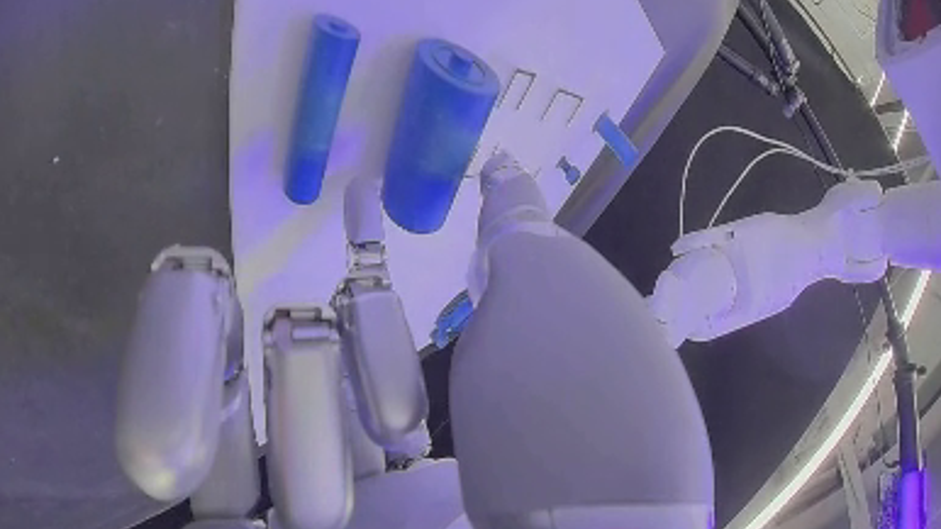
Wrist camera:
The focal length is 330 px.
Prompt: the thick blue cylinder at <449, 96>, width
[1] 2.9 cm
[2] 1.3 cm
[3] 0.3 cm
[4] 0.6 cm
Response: 1

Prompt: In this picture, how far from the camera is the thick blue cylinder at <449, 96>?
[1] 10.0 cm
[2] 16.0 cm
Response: 1

